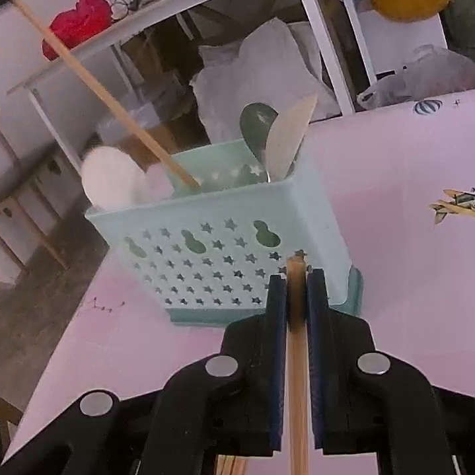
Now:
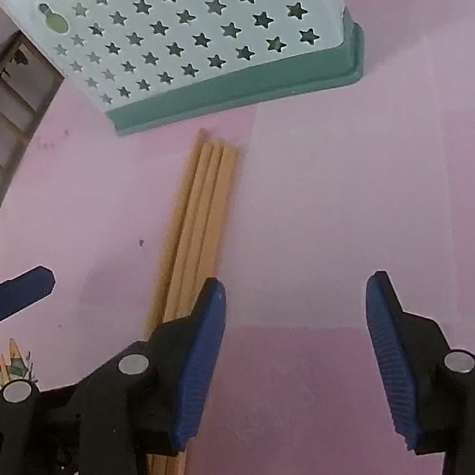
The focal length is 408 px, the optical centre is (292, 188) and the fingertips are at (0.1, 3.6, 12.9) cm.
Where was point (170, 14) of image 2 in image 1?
[227, 270]
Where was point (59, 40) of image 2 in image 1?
[137, 261]
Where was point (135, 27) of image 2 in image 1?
[199, 270]
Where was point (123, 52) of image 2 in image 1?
[188, 281]
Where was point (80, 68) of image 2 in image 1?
[150, 279]
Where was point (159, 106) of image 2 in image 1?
[208, 314]
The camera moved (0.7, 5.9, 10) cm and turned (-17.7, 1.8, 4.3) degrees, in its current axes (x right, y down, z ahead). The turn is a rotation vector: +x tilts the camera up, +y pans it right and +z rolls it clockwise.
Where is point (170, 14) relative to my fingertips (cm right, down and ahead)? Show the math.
In image 1: (227, 270)
Lens distortion: too large to triangulate
Estimated depth ≈ 18.1 cm
Right of the camera ≈ -6.0 cm
Down from the camera ≈ -8.5 cm
Offset = (right, down, depth) - fingertips = (-6.0, -8.5, 18.1) - (0.1, 3.6, 12.9) = (-6.1, -12.1, 5.2) cm
Is that point where the fingertips would close? no
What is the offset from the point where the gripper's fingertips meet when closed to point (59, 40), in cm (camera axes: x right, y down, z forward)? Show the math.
In image 1: (137, 261)
Lens distortion: too large to triangulate
Estimated depth ≈ 19.7 cm
Right of the camera ≈ -13.5 cm
Down from the camera ≈ -8.6 cm
Offset = (right, down, depth) - fingertips = (-13.5, -8.6, 19.7) - (0.1, 3.6, 12.9) = (-13.6, -12.2, 6.8) cm
Is that point where the fingertips would close? no
